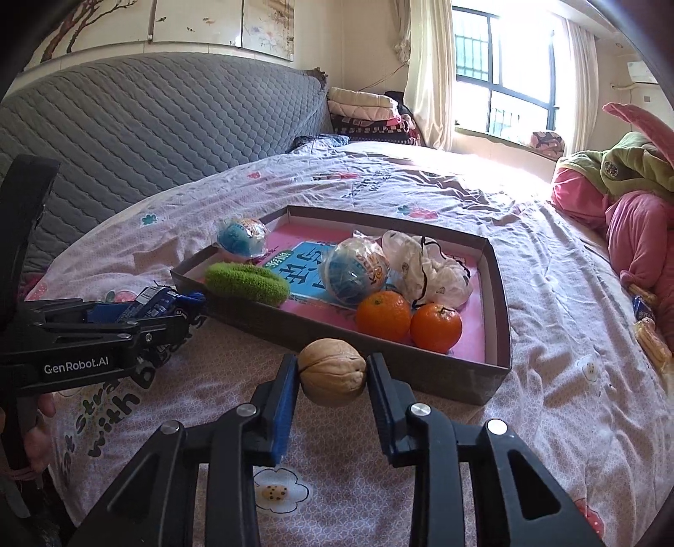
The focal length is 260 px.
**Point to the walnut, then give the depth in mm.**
<332, 372>, 106 mm

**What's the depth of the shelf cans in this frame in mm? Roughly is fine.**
I don't see any shelf cans in this image.

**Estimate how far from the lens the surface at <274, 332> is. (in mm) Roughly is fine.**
188 mm

